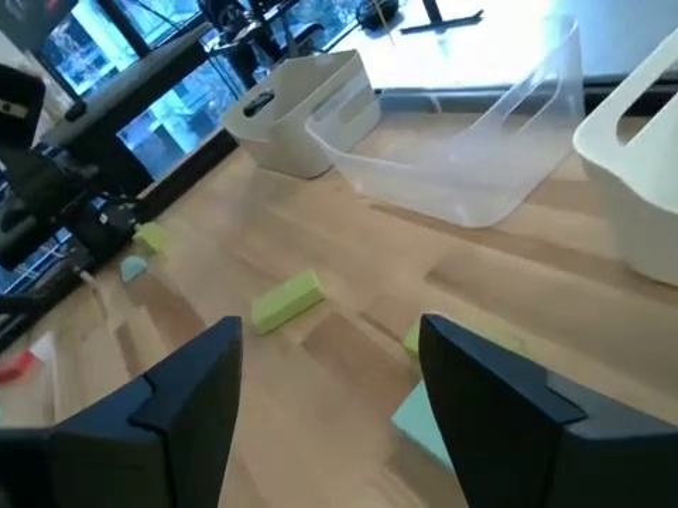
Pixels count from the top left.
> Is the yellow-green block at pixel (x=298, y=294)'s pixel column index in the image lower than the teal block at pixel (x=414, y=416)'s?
Yes.
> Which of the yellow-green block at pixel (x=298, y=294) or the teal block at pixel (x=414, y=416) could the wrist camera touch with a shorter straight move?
The teal block.
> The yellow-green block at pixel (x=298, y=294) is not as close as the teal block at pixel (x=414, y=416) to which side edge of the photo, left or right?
Right.
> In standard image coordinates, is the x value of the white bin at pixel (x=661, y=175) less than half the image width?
No.
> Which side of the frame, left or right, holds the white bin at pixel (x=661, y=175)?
Right.
